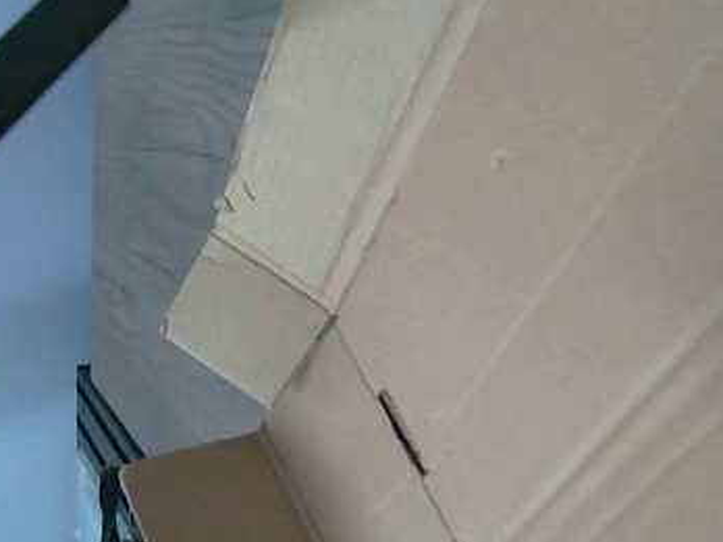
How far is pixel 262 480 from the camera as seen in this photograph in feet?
0.893

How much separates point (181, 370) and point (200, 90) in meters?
0.140

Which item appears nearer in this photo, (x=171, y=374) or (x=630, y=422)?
(x=630, y=422)

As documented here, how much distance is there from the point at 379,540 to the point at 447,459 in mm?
49

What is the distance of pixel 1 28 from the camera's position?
0.591 m

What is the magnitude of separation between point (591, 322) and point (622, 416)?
0.85 inches

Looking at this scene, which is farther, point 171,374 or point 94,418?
point 94,418

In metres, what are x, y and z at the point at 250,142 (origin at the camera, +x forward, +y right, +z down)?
(0.242, -0.031, -0.036)

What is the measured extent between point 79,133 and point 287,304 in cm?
43.5

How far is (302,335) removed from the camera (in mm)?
262

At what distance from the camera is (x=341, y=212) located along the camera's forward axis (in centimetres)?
25.4

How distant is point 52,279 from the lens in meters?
0.653

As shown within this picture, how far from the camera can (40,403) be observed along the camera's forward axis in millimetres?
668

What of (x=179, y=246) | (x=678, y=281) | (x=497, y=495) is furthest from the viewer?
(x=179, y=246)

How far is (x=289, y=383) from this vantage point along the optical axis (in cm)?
29.3

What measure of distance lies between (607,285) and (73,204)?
0.552m

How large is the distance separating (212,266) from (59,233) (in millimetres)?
425

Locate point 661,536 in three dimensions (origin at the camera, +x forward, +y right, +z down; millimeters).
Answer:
(154, 61, 54)

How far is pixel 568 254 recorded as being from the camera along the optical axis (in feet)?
0.590

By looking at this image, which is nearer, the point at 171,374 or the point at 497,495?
the point at 497,495

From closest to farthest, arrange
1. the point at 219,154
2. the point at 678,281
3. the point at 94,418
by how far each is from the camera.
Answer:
the point at 678,281 < the point at 219,154 < the point at 94,418

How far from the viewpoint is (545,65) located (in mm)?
188

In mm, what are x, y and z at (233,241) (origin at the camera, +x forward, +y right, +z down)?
(262, -39, -8)
